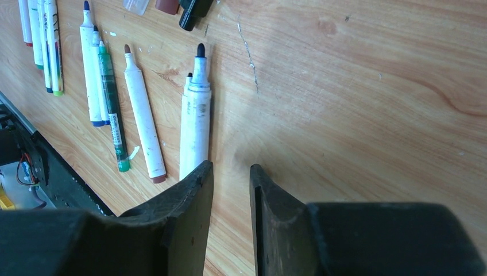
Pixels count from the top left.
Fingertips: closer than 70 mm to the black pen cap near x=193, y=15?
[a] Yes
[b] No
b
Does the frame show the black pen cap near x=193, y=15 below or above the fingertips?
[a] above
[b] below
a
